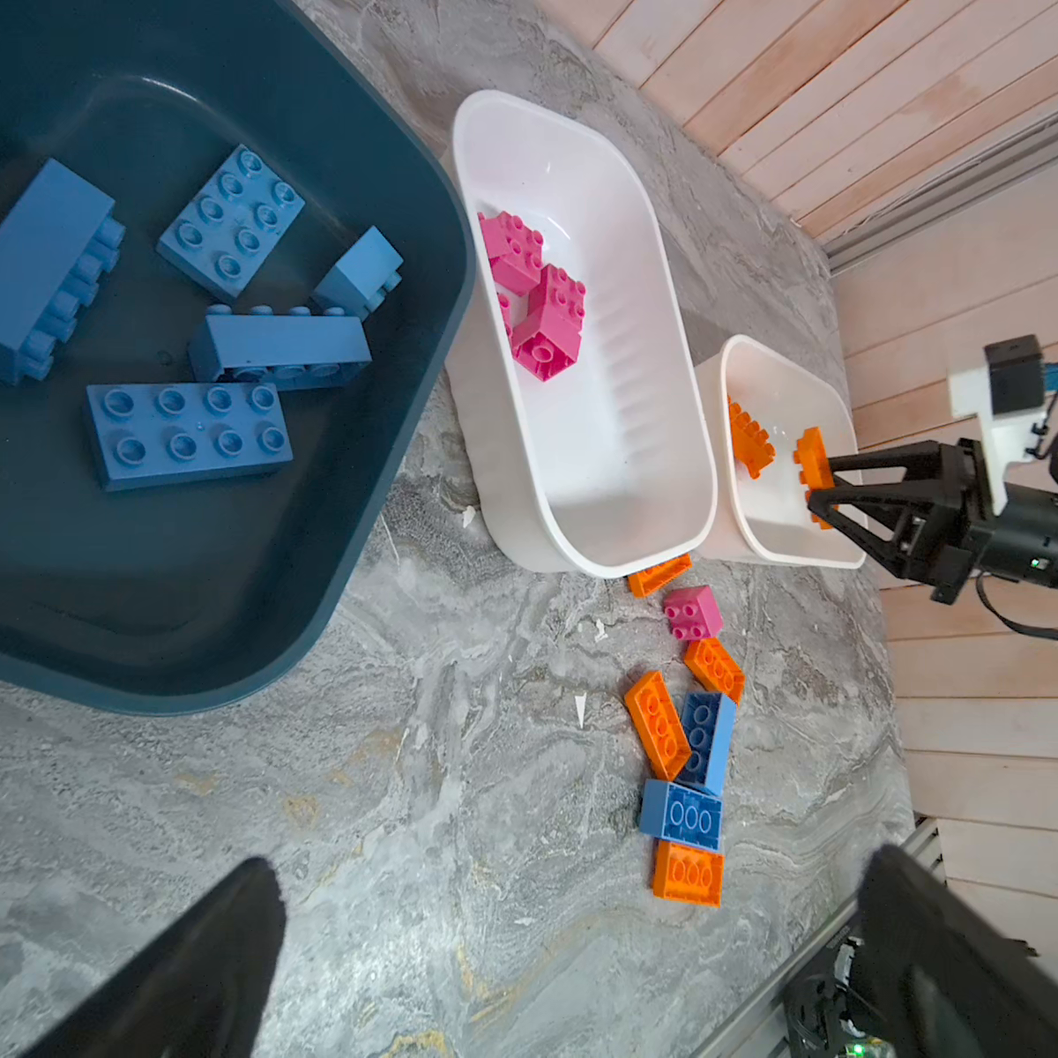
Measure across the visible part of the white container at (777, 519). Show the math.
Real size ≈ 17.4 cm
Edges: (778, 354), (783, 563)
Apparent size = sqrt((783 - 778)^2 + (563 - 354)^2) = 209 px
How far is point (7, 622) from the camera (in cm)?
19.4
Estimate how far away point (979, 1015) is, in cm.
6.8
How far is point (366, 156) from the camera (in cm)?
27.1
